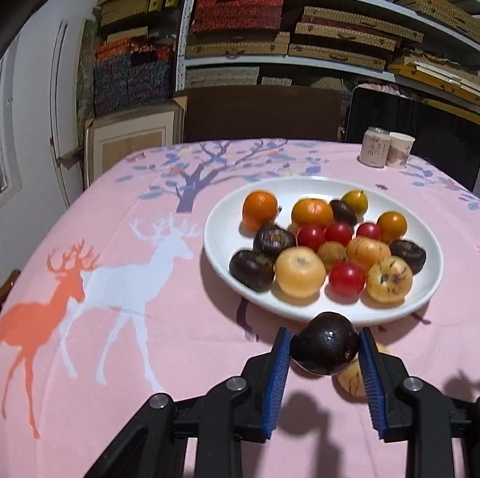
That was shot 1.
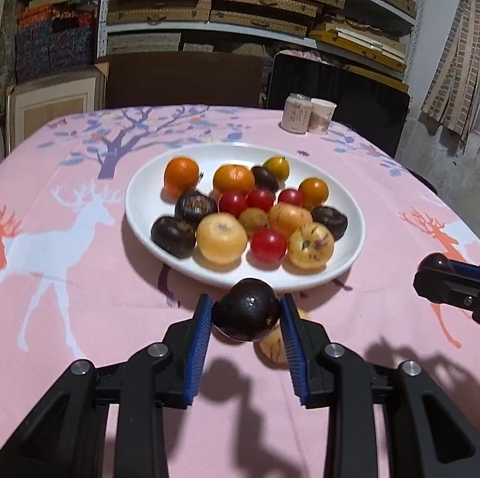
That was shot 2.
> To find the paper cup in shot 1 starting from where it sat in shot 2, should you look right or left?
Right.
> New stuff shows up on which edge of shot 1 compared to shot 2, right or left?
Left.
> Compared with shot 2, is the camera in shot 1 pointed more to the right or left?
Left.
